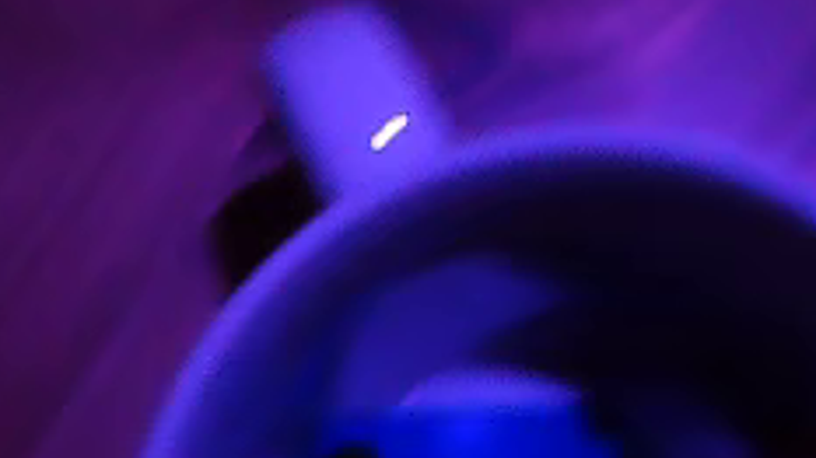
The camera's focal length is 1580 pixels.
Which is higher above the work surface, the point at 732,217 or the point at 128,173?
the point at 732,217
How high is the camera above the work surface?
22.1 centimetres
